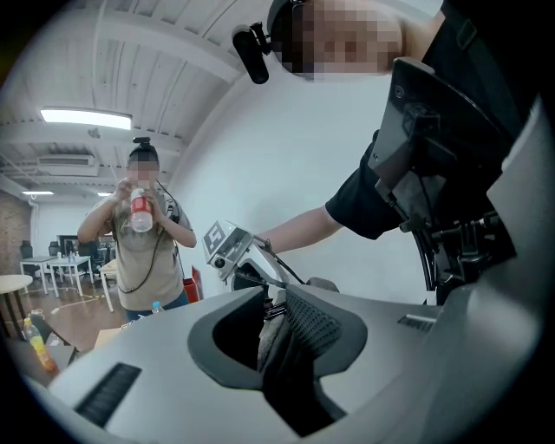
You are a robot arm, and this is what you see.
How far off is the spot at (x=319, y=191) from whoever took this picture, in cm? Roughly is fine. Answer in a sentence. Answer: The camera sees the spot at (x=319, y=191) at a depth of 62 cm.
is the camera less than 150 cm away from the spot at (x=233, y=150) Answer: Yes
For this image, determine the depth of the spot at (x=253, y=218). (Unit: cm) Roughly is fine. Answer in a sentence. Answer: The depth of the spot at (x=253, y=218) is 90 cm.
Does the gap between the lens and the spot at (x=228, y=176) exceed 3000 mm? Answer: No
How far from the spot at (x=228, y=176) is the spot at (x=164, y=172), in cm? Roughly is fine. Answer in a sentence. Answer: A straight line from the spot at (x=164, y=172) to the spot at (x=228, y=176) would be 308 cm long.
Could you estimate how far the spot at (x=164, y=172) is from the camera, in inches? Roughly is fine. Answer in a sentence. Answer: In this image, the depth of the spot at (x=164, y=172) is roughly 107 in.
